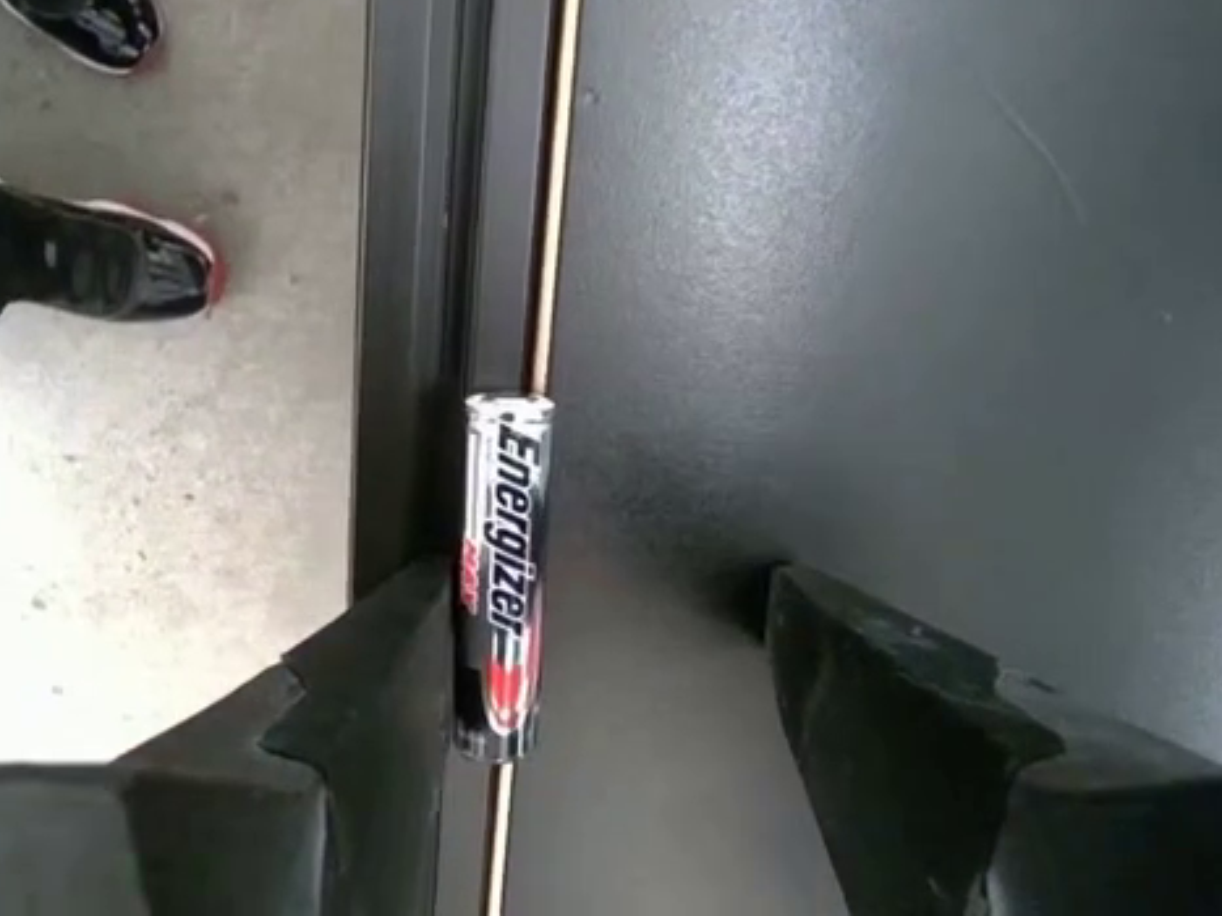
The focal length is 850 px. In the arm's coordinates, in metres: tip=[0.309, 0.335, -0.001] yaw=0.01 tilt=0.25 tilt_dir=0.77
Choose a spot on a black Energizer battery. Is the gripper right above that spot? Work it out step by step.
Black Energizer battery: at (503, 574)
Where the gripper would land: (613, 593)
Offset right in the picture ≈ -0.016 m
Offset up in the picture ≈ 0.007 m
Picture right, in the arm's axes = (cos(yaw), sin(yaw)) = (cos(0.01), sin(0.01)) = (1.000, 0.010)
Picture up, in the arm's axes = (-sin(yaw), cos(yaw)) = (-0.010, 1.000)
Move = offset right × picture right + offset up × picture up = -0.016 × (1.000, 0.010) + 0.007 × (-0.010, 1.000) = (-0.016, 0.007) m
Goal = tip + move = (0.309, 0.335) + (-0.016, 0.007) = (0.293, 0.342) m
Distance to move = √((-0.016)² + 0.007²) = 0.017 m
Lined up (within 0.02 m)? 0.017 < 0.02, so yes
